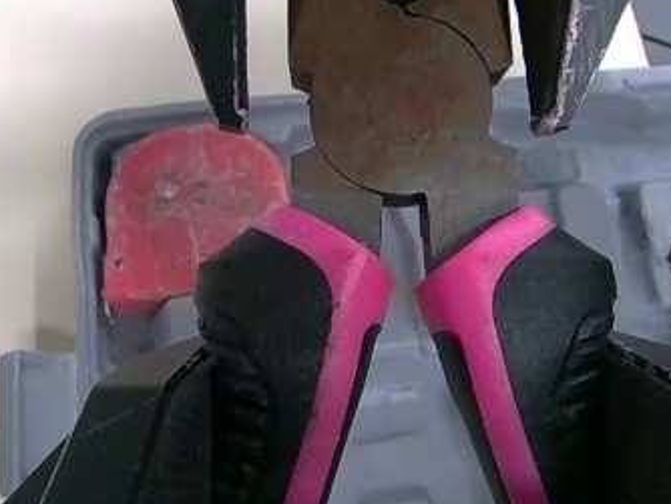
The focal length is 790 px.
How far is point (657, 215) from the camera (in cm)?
25.3
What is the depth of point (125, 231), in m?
0.239
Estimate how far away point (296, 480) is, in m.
0.085
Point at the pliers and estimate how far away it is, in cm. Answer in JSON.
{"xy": [400, 19], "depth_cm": 9.2}
